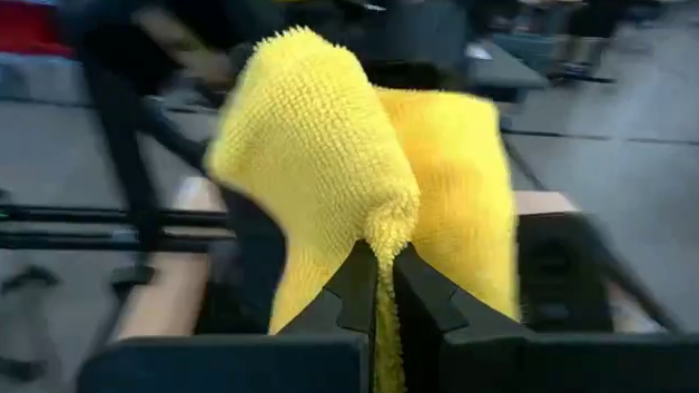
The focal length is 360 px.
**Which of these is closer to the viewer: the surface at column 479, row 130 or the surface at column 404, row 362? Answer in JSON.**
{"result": "surface at column 404, row 362"}

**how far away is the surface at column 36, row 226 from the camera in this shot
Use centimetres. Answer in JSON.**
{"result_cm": 51.0}

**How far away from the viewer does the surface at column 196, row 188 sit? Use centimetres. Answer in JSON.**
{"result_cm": 62.3}

